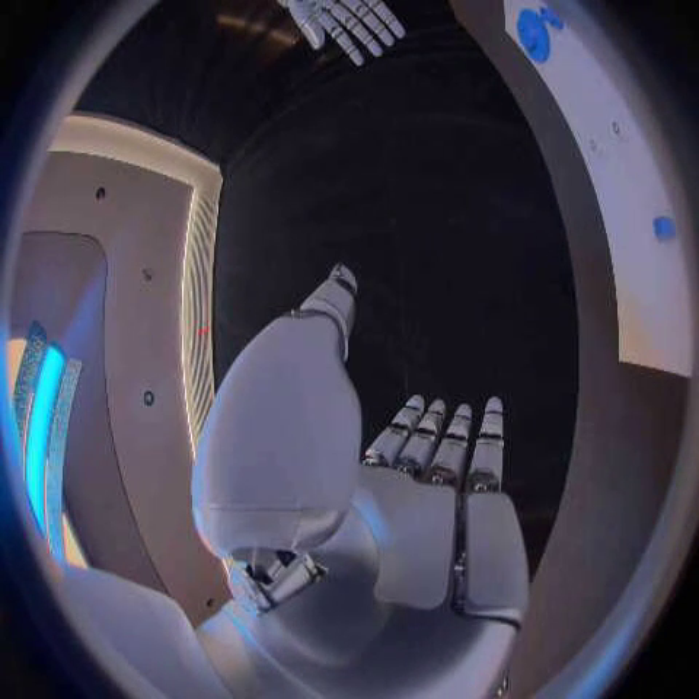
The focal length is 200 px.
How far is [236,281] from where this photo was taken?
3.488 ft

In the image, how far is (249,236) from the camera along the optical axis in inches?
39.14

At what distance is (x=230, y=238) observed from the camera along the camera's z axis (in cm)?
111.0

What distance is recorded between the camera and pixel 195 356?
1247mm

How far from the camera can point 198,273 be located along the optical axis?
125.3 centimetres
